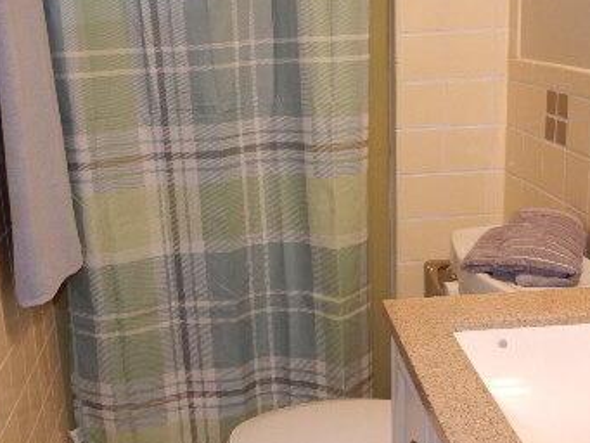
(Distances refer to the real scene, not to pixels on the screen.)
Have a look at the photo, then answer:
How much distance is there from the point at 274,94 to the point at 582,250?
87 cm

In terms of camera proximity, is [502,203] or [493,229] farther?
[502,203]

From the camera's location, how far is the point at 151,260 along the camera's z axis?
6.90 ft

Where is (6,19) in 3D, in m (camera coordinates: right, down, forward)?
(-0.56, -0.39, 1.60)

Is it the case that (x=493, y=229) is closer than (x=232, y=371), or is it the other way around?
(x=493, y=229)

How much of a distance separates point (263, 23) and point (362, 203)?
1.68ft

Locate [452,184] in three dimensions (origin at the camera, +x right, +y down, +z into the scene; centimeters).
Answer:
(41, -10, 216)

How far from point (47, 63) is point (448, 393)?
1.20 meters

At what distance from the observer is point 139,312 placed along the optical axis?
2.13 meters

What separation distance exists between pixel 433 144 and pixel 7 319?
3.66 ft

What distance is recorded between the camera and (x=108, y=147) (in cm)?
200

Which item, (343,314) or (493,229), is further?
(343,314)

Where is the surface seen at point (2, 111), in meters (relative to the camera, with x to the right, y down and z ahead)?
(-0.58, -0.22, 1.65)

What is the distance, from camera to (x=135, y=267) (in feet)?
6.87

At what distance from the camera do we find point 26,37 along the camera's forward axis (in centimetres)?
170

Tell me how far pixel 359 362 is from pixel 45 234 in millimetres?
939

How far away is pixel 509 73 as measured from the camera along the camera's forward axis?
207cm

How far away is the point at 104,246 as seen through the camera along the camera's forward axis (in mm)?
2053

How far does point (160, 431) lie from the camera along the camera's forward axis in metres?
2.25

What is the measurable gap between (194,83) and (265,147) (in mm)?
239

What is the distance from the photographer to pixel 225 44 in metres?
2.01
